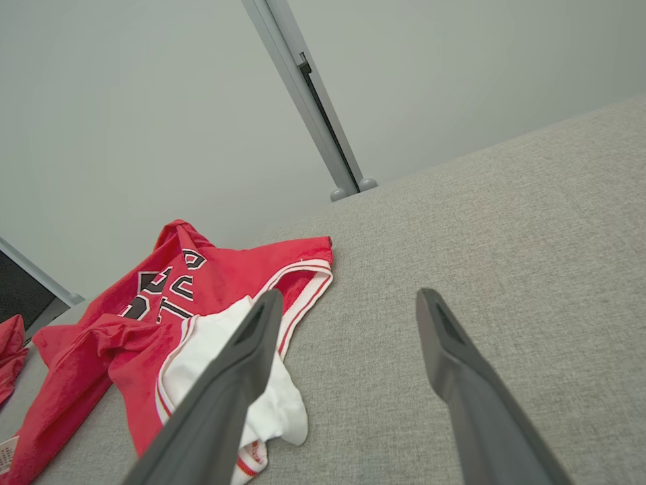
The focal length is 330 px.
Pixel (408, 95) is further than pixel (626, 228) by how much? 415 millimetres
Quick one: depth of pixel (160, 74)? 630 millimetres
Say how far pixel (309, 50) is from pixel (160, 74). 288 millimetres
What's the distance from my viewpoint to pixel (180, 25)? 575 millimetres
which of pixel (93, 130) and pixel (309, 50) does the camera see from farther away pixel (93, 130)
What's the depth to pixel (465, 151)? 639 millimetres
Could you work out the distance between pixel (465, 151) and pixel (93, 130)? 775 millimetres
